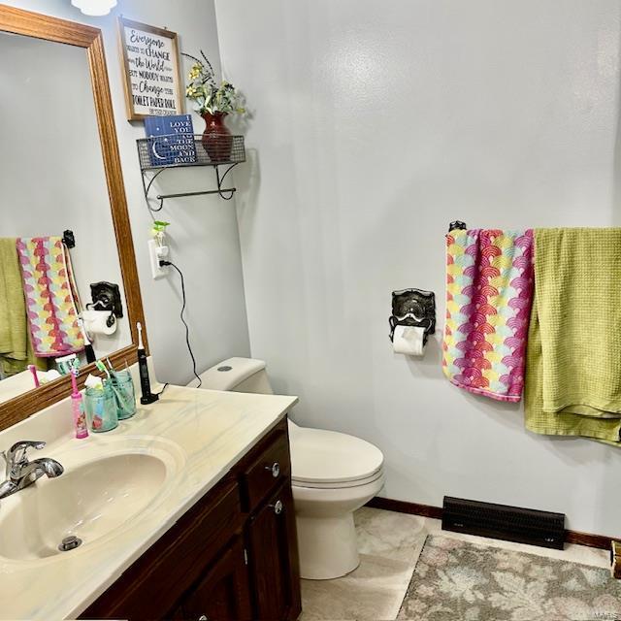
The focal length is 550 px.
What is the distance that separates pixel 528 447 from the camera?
2.09 m

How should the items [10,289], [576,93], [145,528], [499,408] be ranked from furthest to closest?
[499,408], [576,93], [10,289], [145,528]

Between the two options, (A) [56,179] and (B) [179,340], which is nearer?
(A) [56,179]

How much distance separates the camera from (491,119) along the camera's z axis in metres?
1.86

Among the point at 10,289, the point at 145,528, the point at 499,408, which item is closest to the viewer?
the point at 145,528

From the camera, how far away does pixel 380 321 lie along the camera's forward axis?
2209 mm

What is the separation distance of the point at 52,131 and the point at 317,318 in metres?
1.22

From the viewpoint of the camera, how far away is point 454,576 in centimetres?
198

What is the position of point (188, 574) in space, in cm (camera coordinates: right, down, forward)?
(-27, 58, 121)

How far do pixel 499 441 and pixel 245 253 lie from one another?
4.25 ft

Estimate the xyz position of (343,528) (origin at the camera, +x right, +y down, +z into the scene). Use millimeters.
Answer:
(119, 795, 2002)

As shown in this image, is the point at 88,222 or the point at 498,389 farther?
the point at 498,389

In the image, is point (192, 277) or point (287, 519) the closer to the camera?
point (287, 519)

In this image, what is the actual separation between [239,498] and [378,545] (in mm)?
1009

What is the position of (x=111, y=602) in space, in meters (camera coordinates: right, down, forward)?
(-0.37, 0.53, 1.00)

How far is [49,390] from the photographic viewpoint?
4.95 ft

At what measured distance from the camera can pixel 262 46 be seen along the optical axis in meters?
2.12

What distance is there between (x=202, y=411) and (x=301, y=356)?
838 millimetres

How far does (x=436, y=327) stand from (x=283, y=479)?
87 centimetres

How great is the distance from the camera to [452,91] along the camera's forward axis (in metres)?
1.89

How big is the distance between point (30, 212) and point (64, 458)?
0.65m

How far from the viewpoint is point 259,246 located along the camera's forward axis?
92.3 inches

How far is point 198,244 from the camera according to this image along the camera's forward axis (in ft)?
7.00
